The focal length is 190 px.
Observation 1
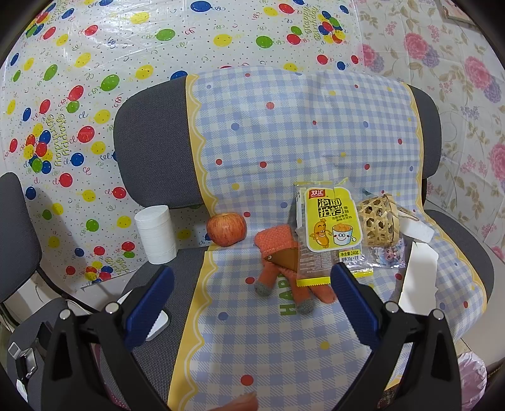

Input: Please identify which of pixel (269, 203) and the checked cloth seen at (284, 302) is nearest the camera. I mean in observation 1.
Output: the checked cloth seen at (284, 302)
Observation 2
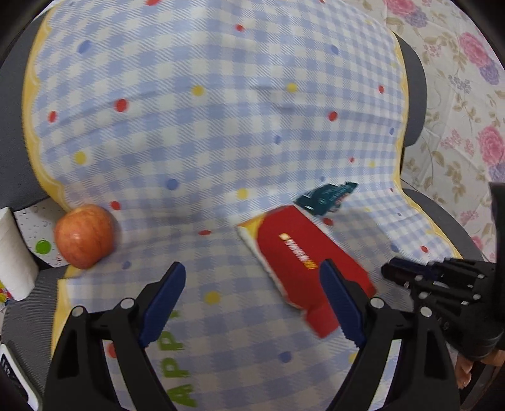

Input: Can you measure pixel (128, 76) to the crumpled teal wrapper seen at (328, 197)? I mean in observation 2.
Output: 25.5 centimeters
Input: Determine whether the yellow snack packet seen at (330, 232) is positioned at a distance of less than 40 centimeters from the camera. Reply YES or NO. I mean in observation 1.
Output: YES
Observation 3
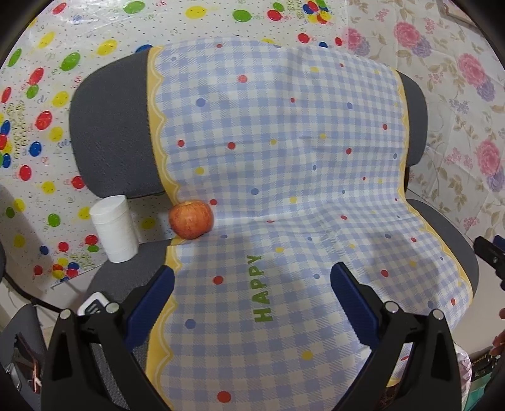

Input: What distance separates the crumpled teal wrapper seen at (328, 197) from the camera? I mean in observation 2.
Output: 22.9 centimeters
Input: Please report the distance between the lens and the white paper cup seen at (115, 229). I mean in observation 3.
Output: 26.5 centimeters
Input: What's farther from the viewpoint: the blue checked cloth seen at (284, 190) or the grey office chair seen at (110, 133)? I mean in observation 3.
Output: the blue checked cloth
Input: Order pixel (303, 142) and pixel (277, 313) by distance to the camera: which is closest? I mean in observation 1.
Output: pixel (277, 313)
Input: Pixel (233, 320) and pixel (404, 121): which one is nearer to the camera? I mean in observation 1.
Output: pixel (233, 320)
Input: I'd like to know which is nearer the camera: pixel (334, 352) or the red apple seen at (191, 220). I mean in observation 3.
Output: pixel (334, 352)
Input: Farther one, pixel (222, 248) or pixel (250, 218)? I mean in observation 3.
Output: pixel (250, 218)
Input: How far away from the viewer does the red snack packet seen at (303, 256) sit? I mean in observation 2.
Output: 17.6 centimeters
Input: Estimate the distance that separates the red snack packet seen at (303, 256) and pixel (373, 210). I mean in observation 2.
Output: 17.6 centimeters
